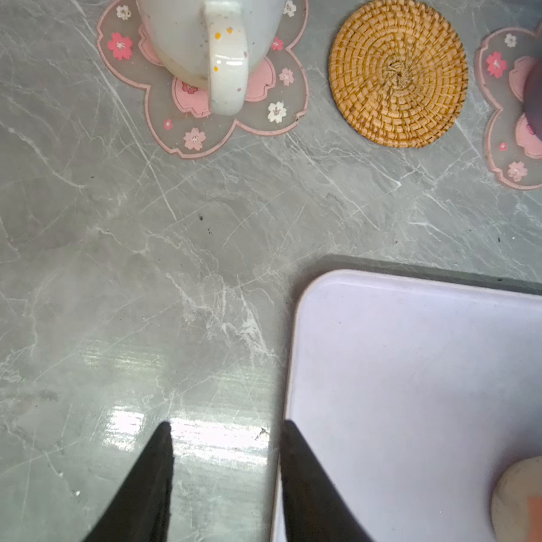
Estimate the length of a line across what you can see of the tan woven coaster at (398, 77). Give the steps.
True size ~ 10.8 cm
Opposite edges: (329, 73), (467, 73)
Size in pixels = 467 - 329 = 138 px
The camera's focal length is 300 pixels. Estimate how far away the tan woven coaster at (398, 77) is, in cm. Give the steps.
Depth = focal length * true size / size in pixels = 300 * 10.8 / 138 = 23.5 cm
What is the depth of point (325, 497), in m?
0.065
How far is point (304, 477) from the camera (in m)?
0.070
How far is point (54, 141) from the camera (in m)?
0.209
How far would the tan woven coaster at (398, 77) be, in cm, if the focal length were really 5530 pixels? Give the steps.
Depth = focal length * true size / size in pixels = 5530 * 10.8 / 138 = 432.8 cm
